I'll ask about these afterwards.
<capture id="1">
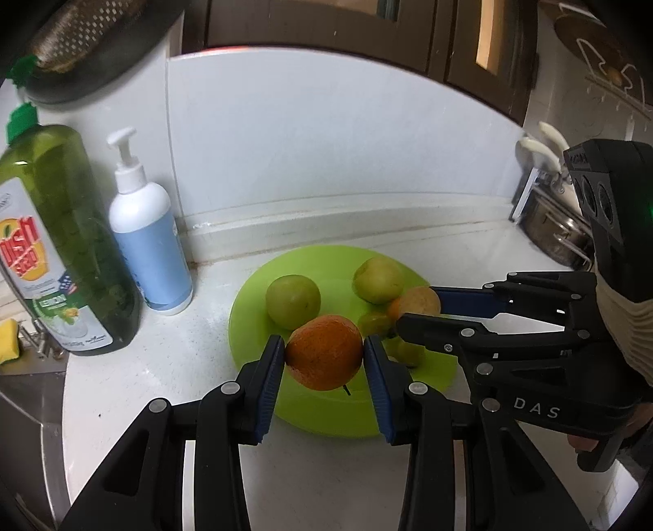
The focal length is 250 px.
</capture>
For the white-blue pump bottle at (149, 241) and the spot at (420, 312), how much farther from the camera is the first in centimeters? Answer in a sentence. The difference in camera distance, the white-blue pump bottle at (149, 241) minus the spot at (420, 312), is 2.6 cm.
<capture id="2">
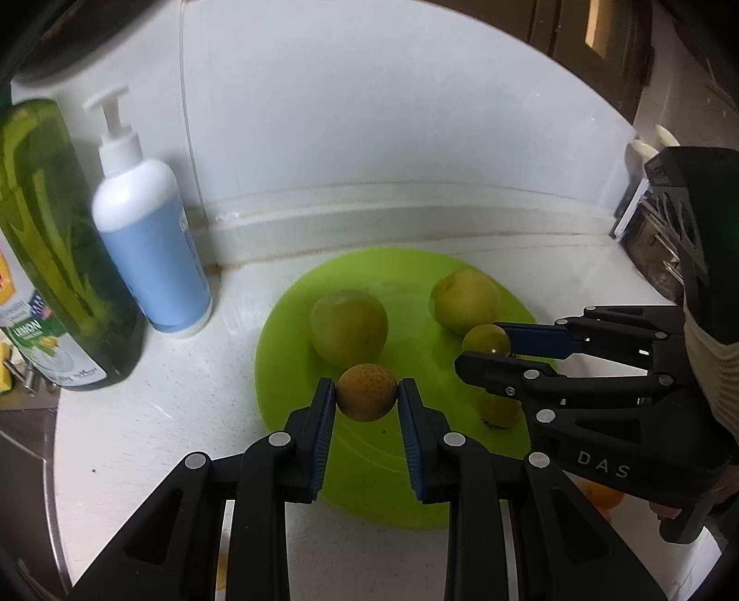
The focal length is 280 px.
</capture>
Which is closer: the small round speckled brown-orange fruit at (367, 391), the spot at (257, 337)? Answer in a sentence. From the camera's viewpoint, the closer of the small round speckled brown-orange fruit at (367, 391) and the spot at (257, 337) is the small round speckled brown-orange fruit at (367, 391).
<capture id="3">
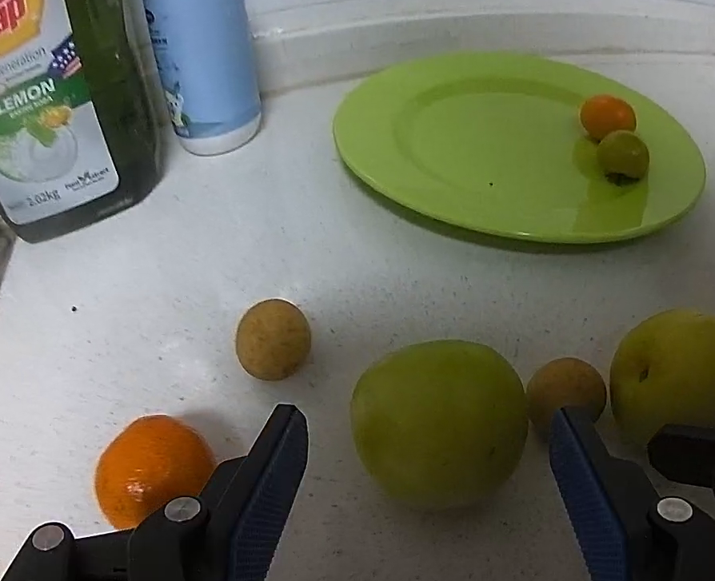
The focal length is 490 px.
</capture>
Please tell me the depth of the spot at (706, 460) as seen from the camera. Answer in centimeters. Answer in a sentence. In this image, the depth of the spot at (706, 460) is roughly 9.9 cm.
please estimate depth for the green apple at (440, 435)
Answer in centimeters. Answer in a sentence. The camera sees the green apple at (440, 435) at a depth of 11.3 cm.
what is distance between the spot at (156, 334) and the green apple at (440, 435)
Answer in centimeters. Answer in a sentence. Taking depth into account, the spot at (156, 334) and the green apple at (440, 435) are 14.0 cm apart.
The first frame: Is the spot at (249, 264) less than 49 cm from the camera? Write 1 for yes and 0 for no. 1
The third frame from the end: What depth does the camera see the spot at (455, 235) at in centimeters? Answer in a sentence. Along the camera's viewing axis, the spot at (455, 235) is 41.8 cm out.
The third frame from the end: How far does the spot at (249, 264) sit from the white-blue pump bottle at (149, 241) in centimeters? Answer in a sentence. The Euclidean distance from the white-blue pump bottle at (149, 241) to the spot at (249, 264) measures 14.4 cm.
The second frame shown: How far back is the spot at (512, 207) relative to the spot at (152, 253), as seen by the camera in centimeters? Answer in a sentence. Relative to the camera, the spot at (512, 207) is deeper than the spot at (152, 253) by 17.8 cm.
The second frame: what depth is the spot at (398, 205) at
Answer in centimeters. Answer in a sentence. The spot at (398, 205) lies at roughly 26.4 cm from the camera.
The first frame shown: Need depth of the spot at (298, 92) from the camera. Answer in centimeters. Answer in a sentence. Looking through the camera, the spot at (298, 92) is about 21.4 cm away.
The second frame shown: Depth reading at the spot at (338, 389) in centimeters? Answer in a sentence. The spot at (338, 389) is at a depth of 11.6 cm.
